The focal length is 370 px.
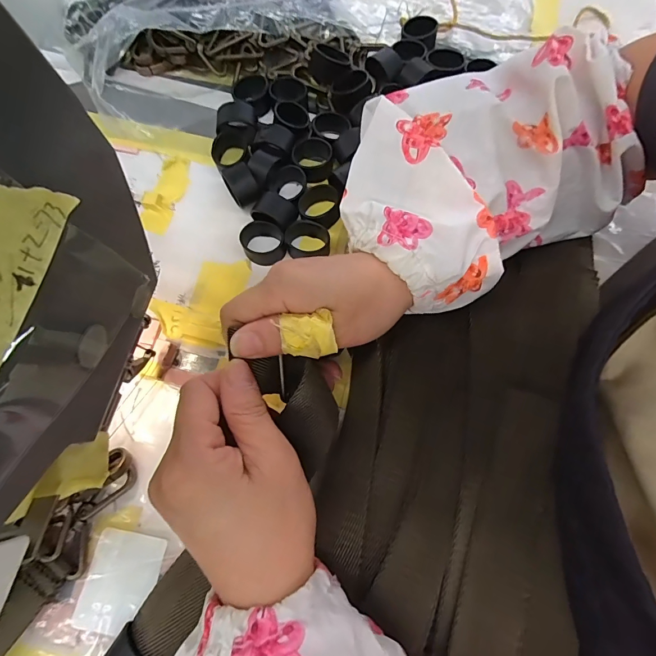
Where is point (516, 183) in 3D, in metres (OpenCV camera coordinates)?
(0.109, -0.083, 0.216)

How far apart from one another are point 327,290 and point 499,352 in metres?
0.120

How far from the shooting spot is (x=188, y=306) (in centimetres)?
26.3

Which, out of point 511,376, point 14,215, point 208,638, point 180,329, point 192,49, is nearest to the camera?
point 14,215

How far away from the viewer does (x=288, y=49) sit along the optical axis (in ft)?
1.038

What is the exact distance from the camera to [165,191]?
0.290 m

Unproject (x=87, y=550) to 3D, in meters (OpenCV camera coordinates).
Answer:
(-0.139, 0.128, 0.216)

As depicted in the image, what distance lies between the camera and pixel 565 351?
225 millimetres

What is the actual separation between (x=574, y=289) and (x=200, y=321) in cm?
25.7

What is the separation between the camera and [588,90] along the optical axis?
0.214 m

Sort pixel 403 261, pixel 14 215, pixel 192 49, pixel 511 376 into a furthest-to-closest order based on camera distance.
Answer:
pixel 192 49, pixel 511 376, pixel 403 261, pixel 14 215

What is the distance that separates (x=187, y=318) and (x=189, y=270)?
0.124 feet

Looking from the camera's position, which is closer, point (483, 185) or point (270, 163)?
point (483, 185)

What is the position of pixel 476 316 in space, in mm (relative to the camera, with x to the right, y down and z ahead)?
(96, -7, 242)

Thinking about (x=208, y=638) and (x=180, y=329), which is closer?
(x=208, y=638)

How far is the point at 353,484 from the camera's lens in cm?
19.8

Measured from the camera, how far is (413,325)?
0.236 meters

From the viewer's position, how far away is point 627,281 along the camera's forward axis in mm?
272

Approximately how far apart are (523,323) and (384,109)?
15.9 cm

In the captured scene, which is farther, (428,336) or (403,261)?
(428,336)

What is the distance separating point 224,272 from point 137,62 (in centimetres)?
20.8

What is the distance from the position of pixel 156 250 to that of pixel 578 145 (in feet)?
0.923

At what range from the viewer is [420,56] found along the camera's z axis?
1.000 feet
